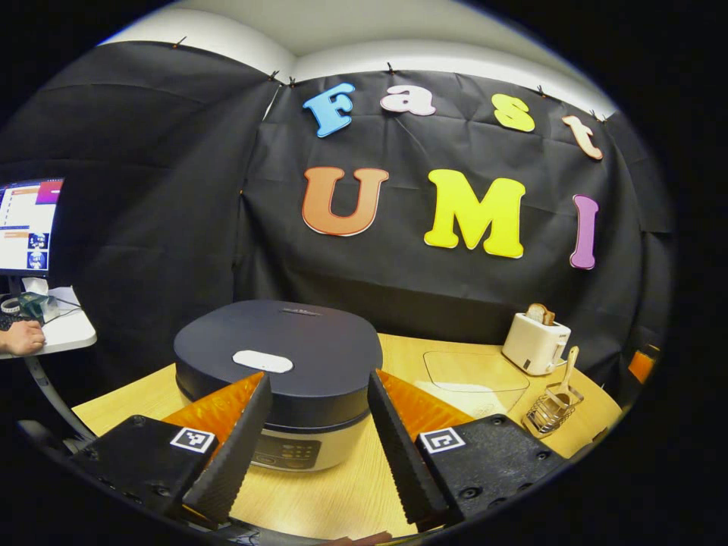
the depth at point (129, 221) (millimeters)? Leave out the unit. 479
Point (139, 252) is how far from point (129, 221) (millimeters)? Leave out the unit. 133
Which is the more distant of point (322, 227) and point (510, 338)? point (322, 227)
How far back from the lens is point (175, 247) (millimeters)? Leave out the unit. 646
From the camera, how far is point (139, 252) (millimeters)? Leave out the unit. 532
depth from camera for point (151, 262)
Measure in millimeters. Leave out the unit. 577
